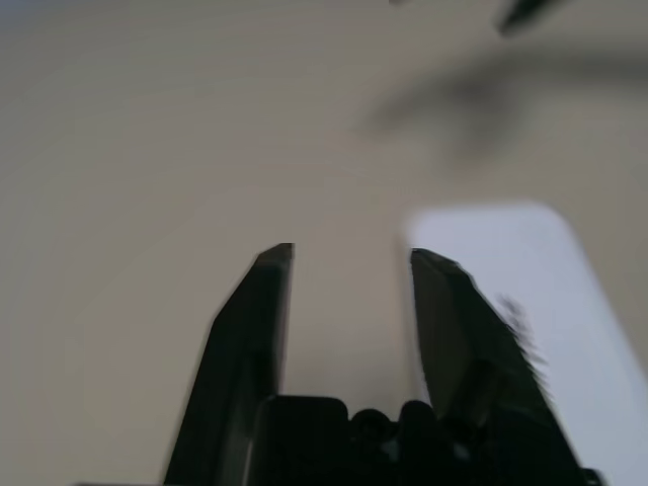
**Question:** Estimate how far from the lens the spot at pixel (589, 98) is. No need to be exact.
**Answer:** 0.30 meters.

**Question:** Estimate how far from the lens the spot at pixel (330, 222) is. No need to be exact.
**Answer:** 0.27 meters.

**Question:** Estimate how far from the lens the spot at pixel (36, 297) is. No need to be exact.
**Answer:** 0.28 meters.

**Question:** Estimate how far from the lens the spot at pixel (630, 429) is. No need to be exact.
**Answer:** 0.16 meters.

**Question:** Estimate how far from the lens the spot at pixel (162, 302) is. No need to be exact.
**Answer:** 0.25 meters.

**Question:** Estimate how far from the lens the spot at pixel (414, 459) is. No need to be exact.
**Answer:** 0.06 meters.

